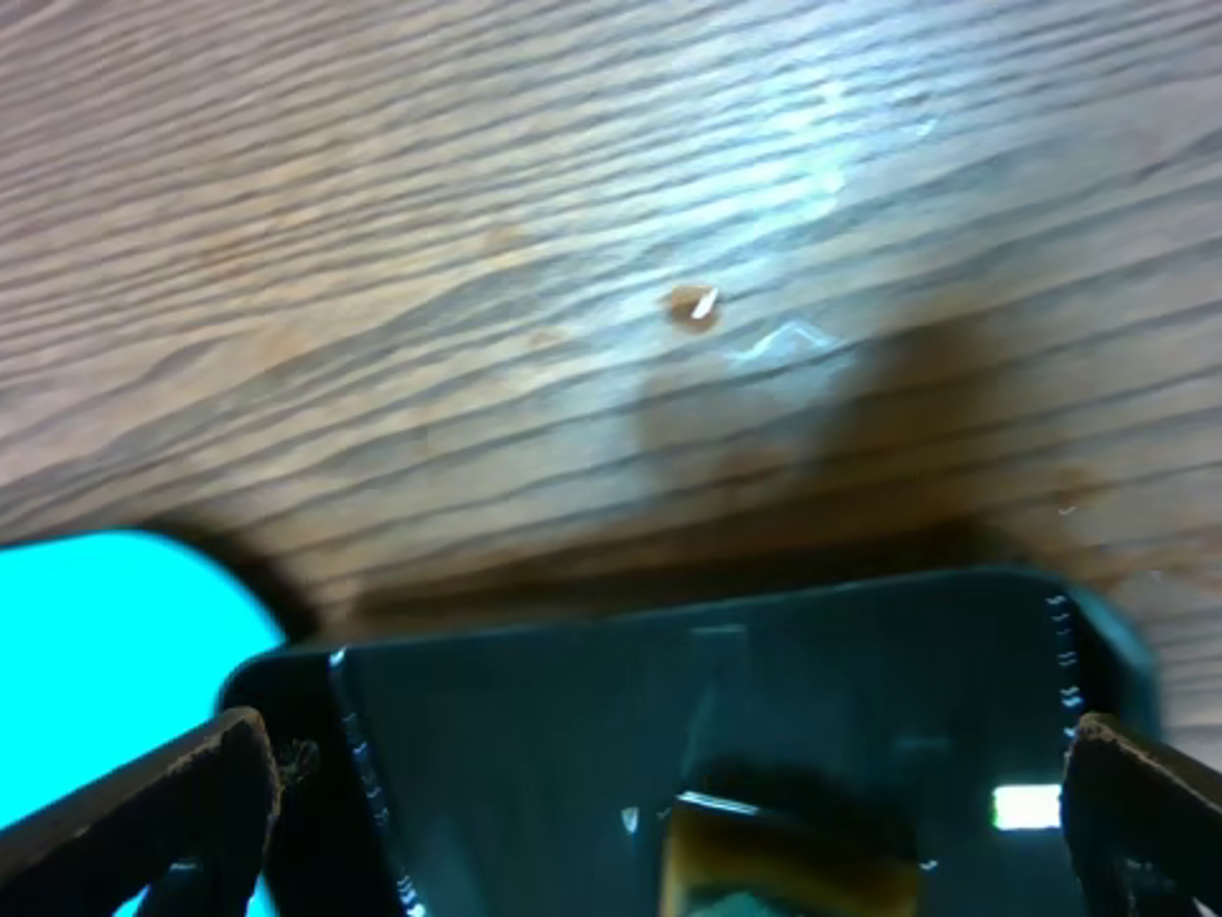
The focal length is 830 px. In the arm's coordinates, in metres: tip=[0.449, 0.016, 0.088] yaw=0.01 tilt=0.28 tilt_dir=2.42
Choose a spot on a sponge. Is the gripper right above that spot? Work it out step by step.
Sponge: at (787, 854)
Going straight down, the gripper lands at: (755, 514)
Gap right in the image ≈ 0.011 m
Gap up in the image ≈ -0.075 m
Image right, in the arm's axes = (cos(yaw), sin(yaw)) = (cos(0.01), sin(0.01)) = (1.000, 0.010)
Image up, in the arm's axes = (-sin(yaw), cos(yaw)) = (-0.010, 1.000)
Move = gap right × image right + gap up × image up = 0.011 × (1.000, 0.010) + (-0.075) × (-0.010, 1.000) = (0.012, -0.075) m
Goal = tip + move = (0.449, 0.016) + (0.012, -0.075) = (0.461, -0.059) m
Distance to move = √(0.012² + (-0.075)²) = 0.076 m
Lined up (within 0.02 m)? 0.076 ≥ 0.02, so no
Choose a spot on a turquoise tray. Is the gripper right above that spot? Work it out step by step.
Turquoise tray: at (34, 635)
Going straight down, the gripper lands at: (755, 514)
Gap right in the image ≈ -0.210 m
Gap up in the image ≈ -0.053 m
Image right, in the arm's axes = (cos(yaw), sin(yaw)) = (cos(0.01), sin(0.01)) = (1.000, 0.010)
Image up, in the arm's axes = (-sin(yaw), cos(yaw)) = (-0.010, 1.000)
Move = gap right × image right + gap up × image up = -0.210 × (1.000, 0.010) + (-0.053) × (-0.010, 1.000) = (-0.209, -0.055) m
Goal = tip + move = (0.449, 0.016) + (-0.209, -0.055) = (0.240, -0.039) m
Distance to move = √((-0.209)² + (-0.055)²) = 0.216 m
Lined up (within 0.02 m)? 0.216 ≥ 0.02, so no
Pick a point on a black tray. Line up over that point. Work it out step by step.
Black tray: at (518, 739)
Going straight down, the gripper lands at: (755, 514)
Gap right in the image ≈ -0.057 m
Gap up in the image ≈ -0.061 m
Image right, in the arm's axes = (cos(yaw), sin(yaw)) = (cos(0.01), sin(0.01)) = (1.000, 0.010)
Image up, in the arm's axes = (-sin(yaw), cos(yaw)) = (-0.010, 1.000)
Move = gap right × image right + gap up × image up = -0.057 × (1.000, 0.010) + (-0.061) × (-0.010, 1.000) = (-0.056, -0.062) m
Goal = tip + move = (0.449, 0.016) + (-0.056, -0.062) = (0.393, -0.046) m
Distance to move = √((-0.056)² + (-0.062)²) = 0.084 m
Already lined up (within 0.02 m)? 0.084 ≥ 0.02, so no
